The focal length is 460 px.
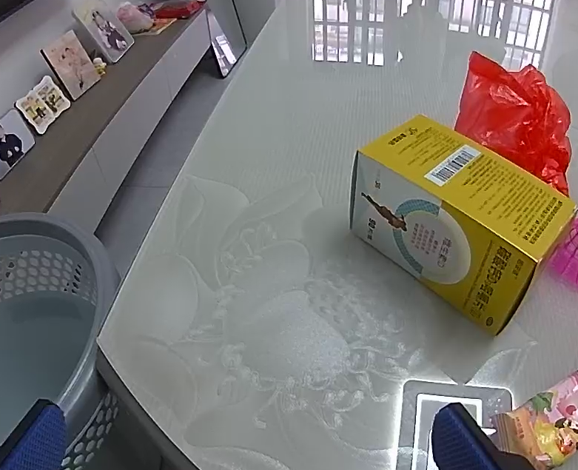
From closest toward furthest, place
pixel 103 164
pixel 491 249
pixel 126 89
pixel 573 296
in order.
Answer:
pixel 491 249 → pixel 573 296 → pixel 103 164 → pixel 126 89

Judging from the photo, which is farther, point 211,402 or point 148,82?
point 148,82

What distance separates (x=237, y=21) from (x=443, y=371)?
7.845 ft

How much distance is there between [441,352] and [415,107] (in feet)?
0.85

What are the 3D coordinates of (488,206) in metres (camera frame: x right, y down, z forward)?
(0.100, -0.016, 0.211)

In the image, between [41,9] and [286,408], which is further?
[41,9]

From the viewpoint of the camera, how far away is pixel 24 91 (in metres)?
1.11

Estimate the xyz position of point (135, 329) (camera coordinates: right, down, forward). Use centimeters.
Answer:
(-8.7, 5.4, 24.5)

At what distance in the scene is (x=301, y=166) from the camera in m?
0.34

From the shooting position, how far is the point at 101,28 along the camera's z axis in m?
1.33

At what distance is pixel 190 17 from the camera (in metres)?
1.63

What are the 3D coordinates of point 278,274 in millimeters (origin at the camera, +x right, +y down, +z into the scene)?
(-6, 23, 270)

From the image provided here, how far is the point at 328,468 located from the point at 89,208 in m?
1.03

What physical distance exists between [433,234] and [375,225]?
0.140ft

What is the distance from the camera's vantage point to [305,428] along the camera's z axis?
0.666 feet

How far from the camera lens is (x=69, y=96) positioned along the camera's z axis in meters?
1.18

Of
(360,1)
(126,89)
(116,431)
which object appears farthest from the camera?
(126,89)

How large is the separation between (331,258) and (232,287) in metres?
0.06

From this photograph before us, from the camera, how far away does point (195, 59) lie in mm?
1720

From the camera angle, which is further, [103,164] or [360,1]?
[103,164]

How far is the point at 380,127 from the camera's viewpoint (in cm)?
38.2

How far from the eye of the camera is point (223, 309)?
25.3 cm

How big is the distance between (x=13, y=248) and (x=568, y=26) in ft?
3.03
